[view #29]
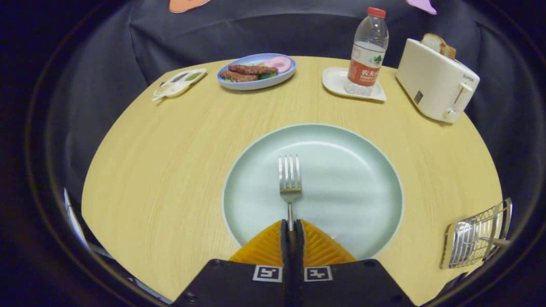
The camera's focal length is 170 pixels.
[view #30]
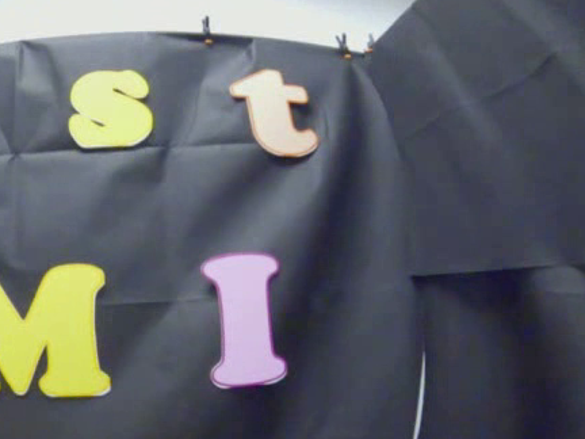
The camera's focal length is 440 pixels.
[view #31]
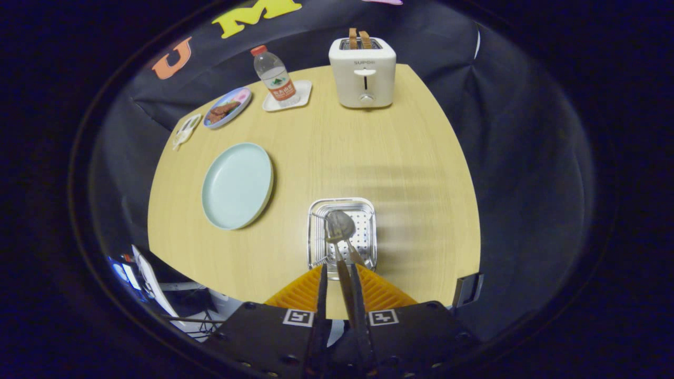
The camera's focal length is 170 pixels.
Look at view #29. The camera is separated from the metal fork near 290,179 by 200 millimetres.
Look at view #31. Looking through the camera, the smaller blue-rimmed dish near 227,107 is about 394 millimetres away.
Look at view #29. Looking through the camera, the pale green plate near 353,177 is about 195 millimetres away.
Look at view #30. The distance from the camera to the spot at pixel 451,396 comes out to 809 millimetres.
